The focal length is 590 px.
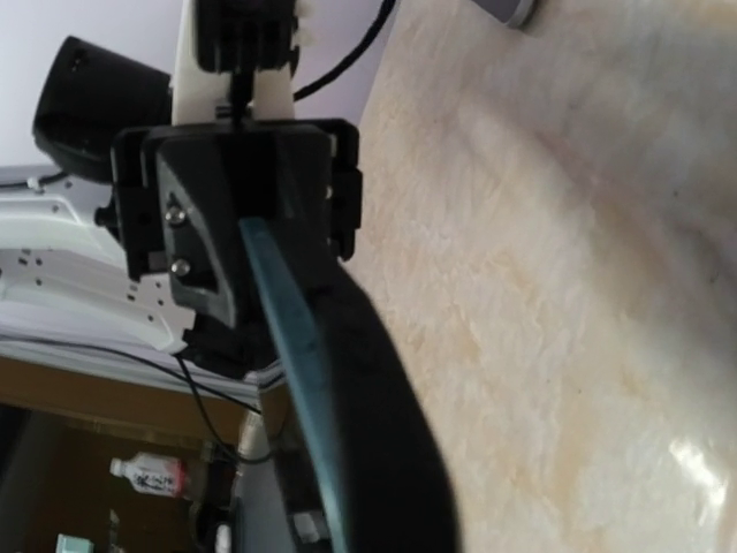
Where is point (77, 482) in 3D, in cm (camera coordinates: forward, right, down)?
(542.4, -289.0, 208.0)

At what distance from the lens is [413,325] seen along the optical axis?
1.302 feet

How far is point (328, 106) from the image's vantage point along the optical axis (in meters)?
0.72

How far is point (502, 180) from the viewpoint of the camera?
31.5 cm

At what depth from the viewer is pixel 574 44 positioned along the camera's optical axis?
0.27m

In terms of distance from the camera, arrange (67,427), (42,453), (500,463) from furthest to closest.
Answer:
1. (67,427)
2. (42,453)
3. (500,463)

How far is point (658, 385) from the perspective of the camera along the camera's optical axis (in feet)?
0.59

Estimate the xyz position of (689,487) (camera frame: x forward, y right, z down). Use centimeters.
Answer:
(15.7, 9.8, 6.3)

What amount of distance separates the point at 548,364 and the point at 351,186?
114 mm

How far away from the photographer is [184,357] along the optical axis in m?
0.59

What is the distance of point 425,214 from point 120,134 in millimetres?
252

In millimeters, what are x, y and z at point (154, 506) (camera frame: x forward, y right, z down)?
(5199, -1978, 2181)

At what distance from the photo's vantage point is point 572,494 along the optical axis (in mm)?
206

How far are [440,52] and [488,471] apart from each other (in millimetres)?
337

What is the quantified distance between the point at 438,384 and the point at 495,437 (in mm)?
76

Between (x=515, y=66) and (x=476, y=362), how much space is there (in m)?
0.17

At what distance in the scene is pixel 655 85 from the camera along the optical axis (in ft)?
0.68

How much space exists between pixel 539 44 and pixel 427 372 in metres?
0.20

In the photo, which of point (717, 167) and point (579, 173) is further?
point (579, 173)

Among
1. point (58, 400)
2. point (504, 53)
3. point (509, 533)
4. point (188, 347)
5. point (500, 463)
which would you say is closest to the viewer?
point (509, 533)

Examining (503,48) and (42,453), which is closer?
(503,48)

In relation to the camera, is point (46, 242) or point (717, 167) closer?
point (717, 167)

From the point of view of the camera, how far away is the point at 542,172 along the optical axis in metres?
0.28
